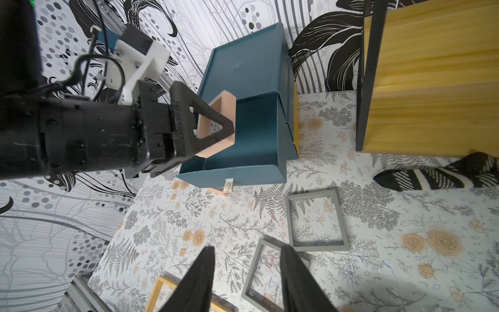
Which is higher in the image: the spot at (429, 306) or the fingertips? In the image, the fingertips appear higher than the spot at (429, 306).
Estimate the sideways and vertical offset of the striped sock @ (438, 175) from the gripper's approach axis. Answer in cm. Shift 33.9 cm to the right and 8.1 cm down.
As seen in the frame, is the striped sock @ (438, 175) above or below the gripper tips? In the frame, the striped sock @ (438, 175) is above the gripper tips.
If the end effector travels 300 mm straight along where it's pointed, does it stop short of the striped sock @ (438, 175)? no
